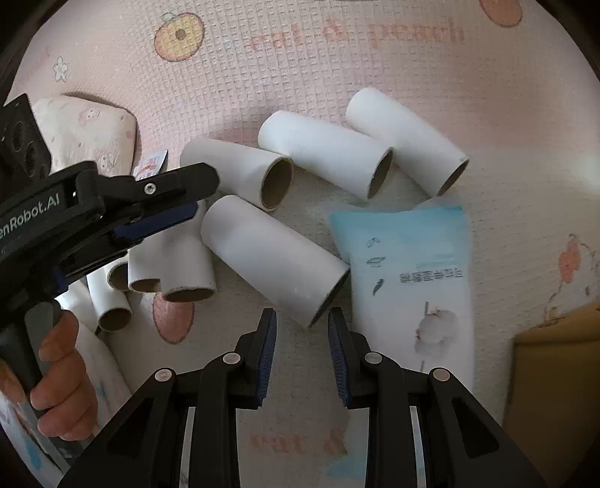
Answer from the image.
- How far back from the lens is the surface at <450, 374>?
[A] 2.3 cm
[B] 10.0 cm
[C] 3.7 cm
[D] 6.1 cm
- [D] 6.1 cm
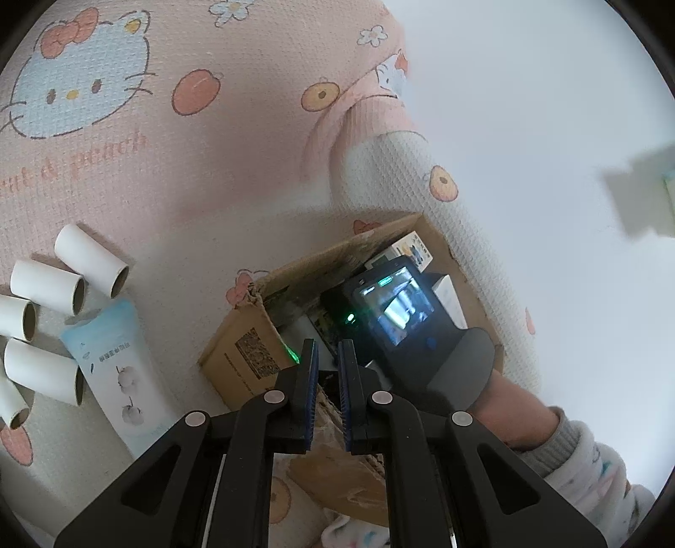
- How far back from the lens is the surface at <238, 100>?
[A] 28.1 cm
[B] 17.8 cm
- [A] 28.1 cm
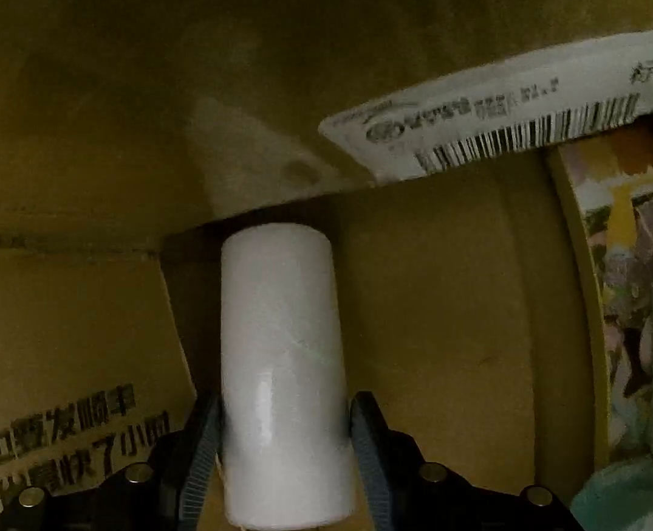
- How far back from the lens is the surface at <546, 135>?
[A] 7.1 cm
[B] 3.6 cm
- [A] 7.1 cm
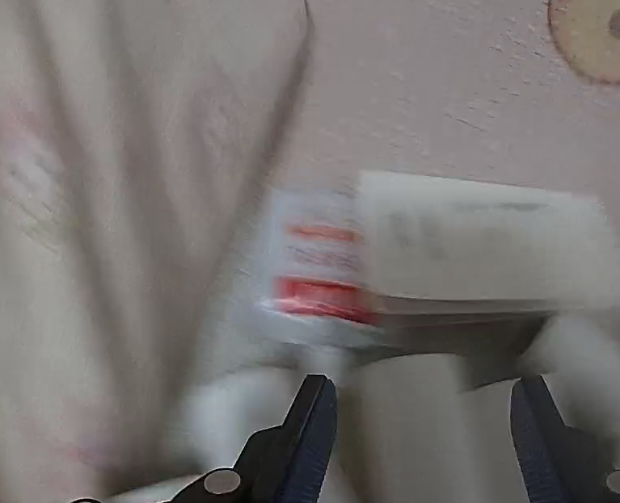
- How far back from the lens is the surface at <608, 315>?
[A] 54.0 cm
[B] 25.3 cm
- [B] 25.3 cm
